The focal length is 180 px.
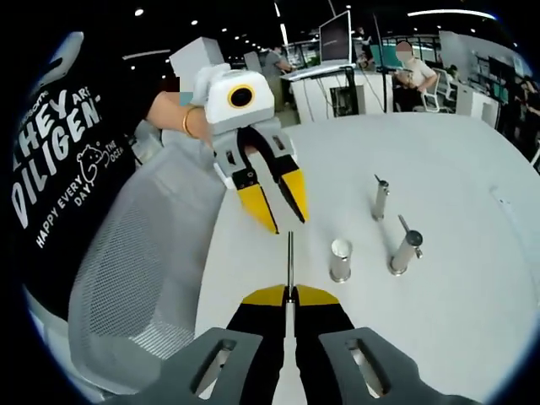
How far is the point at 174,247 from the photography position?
28.0 centimetres

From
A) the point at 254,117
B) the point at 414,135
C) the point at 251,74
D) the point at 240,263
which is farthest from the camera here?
the point at 414,135

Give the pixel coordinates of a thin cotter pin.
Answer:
(289, 257)

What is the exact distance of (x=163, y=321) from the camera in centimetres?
20.2

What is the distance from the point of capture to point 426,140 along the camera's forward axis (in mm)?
328

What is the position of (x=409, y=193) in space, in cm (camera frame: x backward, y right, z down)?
(-23.8, 21.2, -2.0)

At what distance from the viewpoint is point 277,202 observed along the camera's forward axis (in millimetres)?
303

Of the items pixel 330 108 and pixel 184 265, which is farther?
pixel 330 108

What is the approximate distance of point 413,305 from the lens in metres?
0.13

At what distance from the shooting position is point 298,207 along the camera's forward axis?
0.15 m

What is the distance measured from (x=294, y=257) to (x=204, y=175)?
25.8 centimetres

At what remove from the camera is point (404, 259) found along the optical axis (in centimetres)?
14.1

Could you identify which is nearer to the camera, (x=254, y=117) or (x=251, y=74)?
(x=251, y=74)

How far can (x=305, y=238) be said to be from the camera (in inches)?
9.42

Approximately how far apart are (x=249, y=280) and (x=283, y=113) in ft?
11.27

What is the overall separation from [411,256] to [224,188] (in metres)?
0.36

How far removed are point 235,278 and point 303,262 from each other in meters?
0.09

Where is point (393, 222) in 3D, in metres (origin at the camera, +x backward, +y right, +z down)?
(-0.215, 0.159, 0.023)
